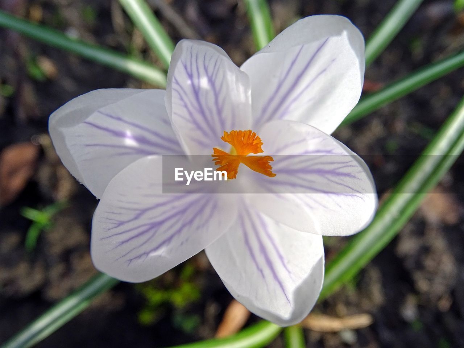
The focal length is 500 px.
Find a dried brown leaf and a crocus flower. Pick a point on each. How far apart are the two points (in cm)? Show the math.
Dried brown leaf: at (336, 322), depth ~ 17.4 cm
Crocus flower: at (244, 145), depth ~ 11.0 cm
Gap in the image plane ~ 6.6 cm
Depth gap = 17.4 - 11.0 = 6.4 cm
Distance = sqrt(gap in the image plane**2 + depth gap**2) = sqrt(6.6**2 + 6.4**2) = 9.2 cm
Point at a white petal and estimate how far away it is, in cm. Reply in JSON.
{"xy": [152, 224], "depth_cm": 10.5}
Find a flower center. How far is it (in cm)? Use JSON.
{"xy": [241, 153], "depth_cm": 11.1}
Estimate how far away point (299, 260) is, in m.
0.107
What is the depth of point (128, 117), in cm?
10.8
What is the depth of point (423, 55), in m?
0.199
